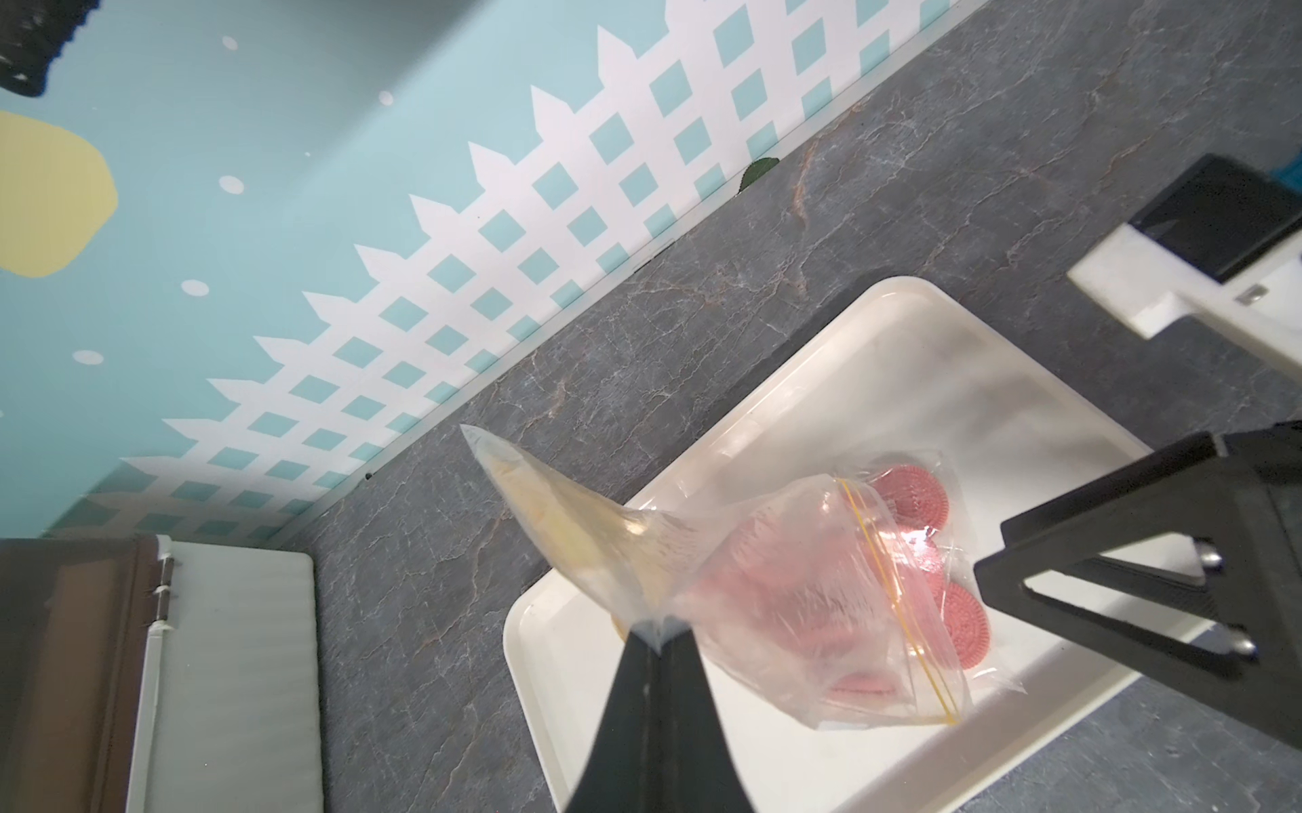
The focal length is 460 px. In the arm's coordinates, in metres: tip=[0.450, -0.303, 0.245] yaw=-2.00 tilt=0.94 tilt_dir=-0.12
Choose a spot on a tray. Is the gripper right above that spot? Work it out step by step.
Tray: at (910, 297)
Going straight down, the gripper lands at: (798, 619)
Offset right in the image ≈ 0.101 m
Offset up in the image ≈ 0.190 m
Image right, in the arm's axes = (cos(yaw), sin(yaw)) = (cos(-2.00), sin(-2.00)) = (-0.416, -0.909)
Image up, in the arm's axes = (-sin(yaw), cos(yaw)) = (0.909, -0.416)
Move = offset right × image right + offset up × image up = 0.101 × (-0.416, -0.909) + 0.190 × (0.909, -0.416) = (0.131, -0.171) m
New position = tip + move = (0.450, -0.303) + (0.131, -0.171) = (0.581, -0.474) m
Distance to move = √(0.131² + (-0.171)²) = 0.215 m
Lined up (within 0.02 m)? 0.215 ≥ 0.02, so no
